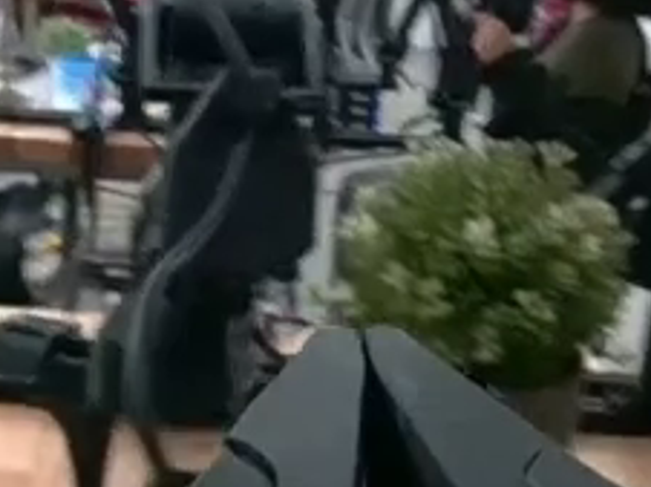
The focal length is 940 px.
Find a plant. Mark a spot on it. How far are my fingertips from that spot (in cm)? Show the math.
Where the fingertips would meet: pixel (372, 373), depth ≈ 11.0 cm
Plant: pixel (482, 249), depth ≈ 48.2 cm
Ahead = object depth − fingertip depth = 48.2 − 11.0 = 37.2 cm
Right of the fingertips ≈ 9.1 cm
Down from the fingertips ≈ 0.1 cm
Distance = √(ahead² + right² + down²) = √(37.2² + 9.1² + 0.1²) = 38.3 cm
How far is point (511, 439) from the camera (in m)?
0.075
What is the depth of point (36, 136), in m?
1.679
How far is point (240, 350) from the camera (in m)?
0.430
